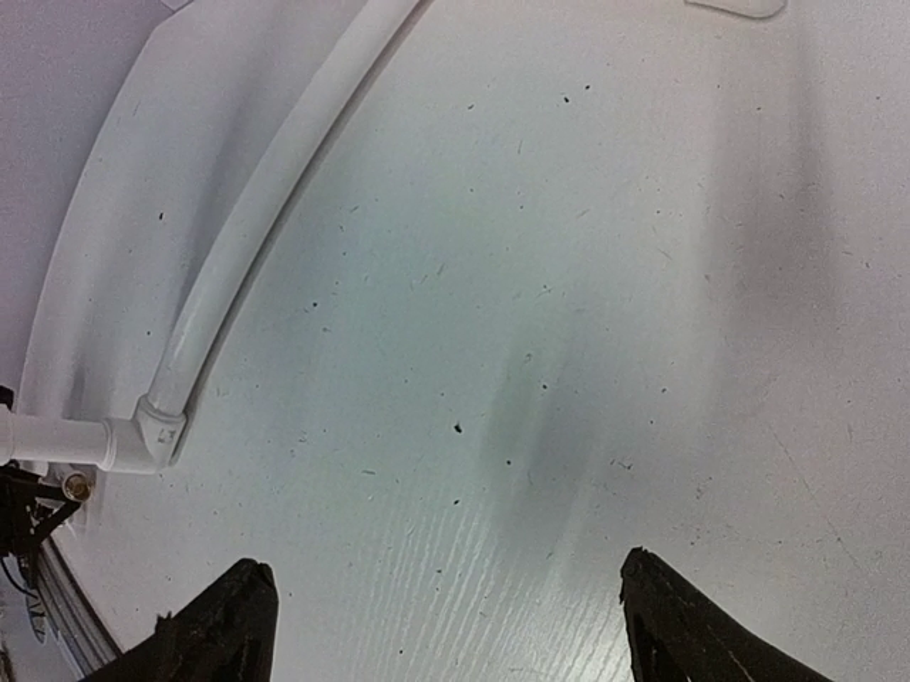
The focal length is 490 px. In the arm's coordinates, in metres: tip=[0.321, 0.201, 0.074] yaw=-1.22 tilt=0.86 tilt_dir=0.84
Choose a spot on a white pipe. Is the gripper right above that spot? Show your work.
White pipe: pixel (286, 159)
Spot straight below the gripper: (557, 538)
Gap right in the image ~ -0.127 m
Gap up in the image ~ 0.186 m
Image right, in the arm's axes = (cos(yaw), sin(yaw)) = (cos(-1.22), sin(-1.22)) = (0.344, -0.939)
Image up, in the arm's axes = (-sin(yaw), cos(yaw)) = (0.939, 0.344)
Move = gap right * image right + gap up * image up = -0.127 * (0.344, -0.939) + 0.186 * (0.939, 0.344) = (0.131, 0.183) m
Target = tip + move = (0.321, 0.201) + (0.131, 0.183) = (0.452, 0.384) m
Distance to move = sqrt(0.131**2 + 0.183**2) = 0.225 m
Lined up (within 0.02 m)? 0.225 >= 0.02, so no
